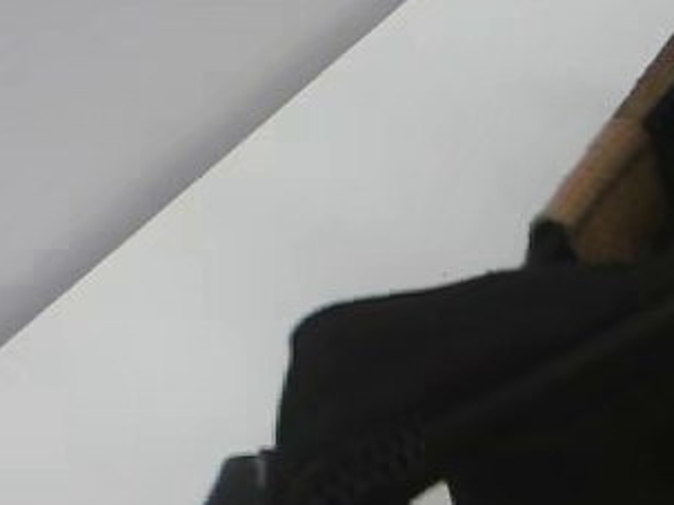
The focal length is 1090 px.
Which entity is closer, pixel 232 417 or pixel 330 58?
pixel 232 417

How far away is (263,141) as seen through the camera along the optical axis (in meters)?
0.460

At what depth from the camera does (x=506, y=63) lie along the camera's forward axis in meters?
0.442

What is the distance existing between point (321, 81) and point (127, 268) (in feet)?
0.386

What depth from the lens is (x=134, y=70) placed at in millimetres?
438

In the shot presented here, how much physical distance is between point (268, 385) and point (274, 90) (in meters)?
0.169

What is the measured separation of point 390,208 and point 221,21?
0.116m

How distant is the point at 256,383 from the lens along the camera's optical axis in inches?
14.80

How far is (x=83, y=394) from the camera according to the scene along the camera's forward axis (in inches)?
15.73

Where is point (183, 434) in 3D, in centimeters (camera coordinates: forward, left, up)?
(37.2, 5.3, -6.2)

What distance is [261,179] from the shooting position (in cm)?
44.5

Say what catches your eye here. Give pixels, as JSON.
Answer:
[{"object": "black zip track", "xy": [503, 397]}]

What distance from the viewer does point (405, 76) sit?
45.7 centimetres

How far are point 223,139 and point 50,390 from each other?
14.1cm

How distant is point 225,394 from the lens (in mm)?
377

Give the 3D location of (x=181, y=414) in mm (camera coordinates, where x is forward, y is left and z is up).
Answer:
(378, 54, -56)
